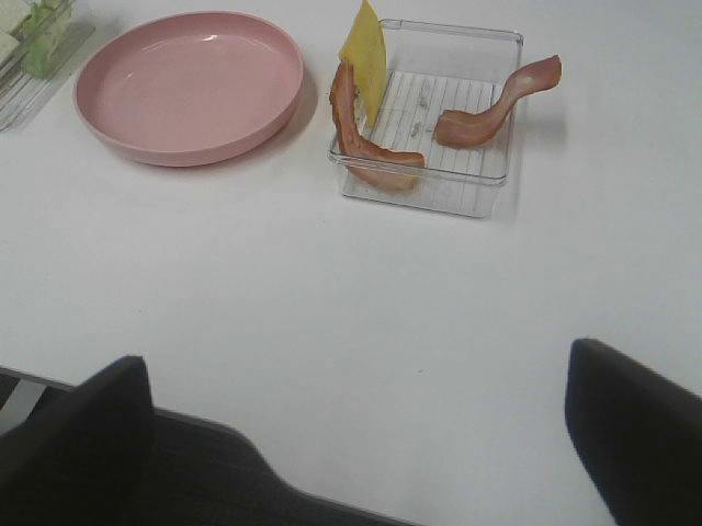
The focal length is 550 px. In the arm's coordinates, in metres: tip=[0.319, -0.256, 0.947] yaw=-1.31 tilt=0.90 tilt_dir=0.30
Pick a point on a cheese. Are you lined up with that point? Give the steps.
Cheese: at (364, 48)
Spot straight below the gripper: (358, 496)
Error right in the image ≈ 0.008 m
Error up in the image ≈ 0.333 m
Image right, in the arm's axes = (cos(yaw), sin(yaw)) = (cos(-1.31), sin(-1.31)) = (0.258, -0.966)
Image up, in the arm's axes = (-sin(yaw), cos(yaw)) = (0.966, 0.258)
Move = error right × image right + error up × image up = 0.008 × (0.258, -0.966) + 0.333 × (0.966, 0.258) = (0.324, 0.078) m
New position = tip + move = (0.319, -0.256) + (0.324, 0.078) = (0.643, -0.178) m
Length of the move = √(0.324² + 0.078²) = 0.333 m
Lined up (within 0.02 m)? 0.333 ≥ 0.02, so no
